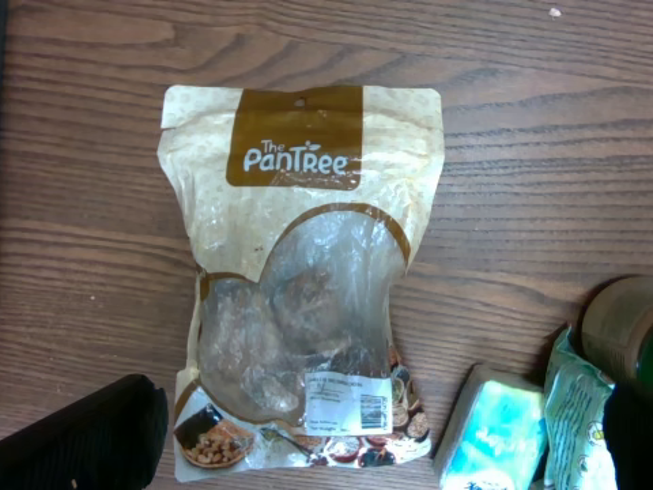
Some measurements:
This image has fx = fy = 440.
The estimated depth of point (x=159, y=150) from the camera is 0.245 m.
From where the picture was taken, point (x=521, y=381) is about 0.257 m away.
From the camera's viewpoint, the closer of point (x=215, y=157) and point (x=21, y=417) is point (x=215, y=157).
